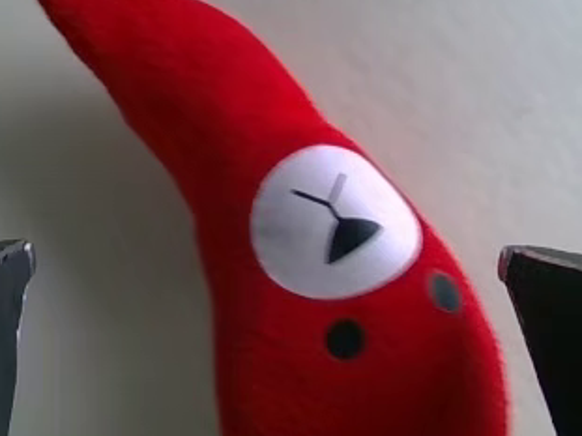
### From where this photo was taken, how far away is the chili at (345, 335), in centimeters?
~10.1 cm.

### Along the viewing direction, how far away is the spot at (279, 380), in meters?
~0.101 m.

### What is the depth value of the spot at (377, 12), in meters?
~0.140 m.

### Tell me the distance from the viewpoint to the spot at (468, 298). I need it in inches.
~4.1 in.

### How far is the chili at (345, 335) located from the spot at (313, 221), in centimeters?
~1.6 cm.

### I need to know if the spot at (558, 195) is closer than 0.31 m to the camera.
Yep.

